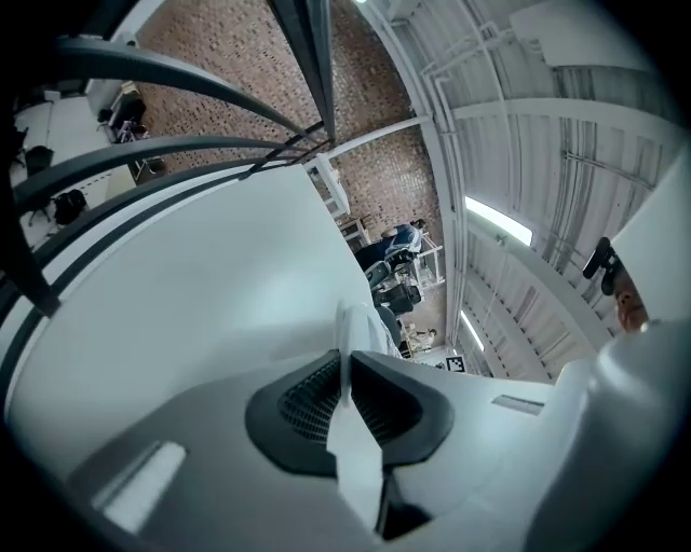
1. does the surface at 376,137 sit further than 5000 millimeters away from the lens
No.
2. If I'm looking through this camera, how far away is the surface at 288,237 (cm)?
About 26 centimeters.
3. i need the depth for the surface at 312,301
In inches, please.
About 10 inches.
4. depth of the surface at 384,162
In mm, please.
About 2433 millimeters.
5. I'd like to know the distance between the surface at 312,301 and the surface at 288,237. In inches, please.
About 4 inches.
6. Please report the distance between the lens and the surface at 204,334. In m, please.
About 0.09 meters.
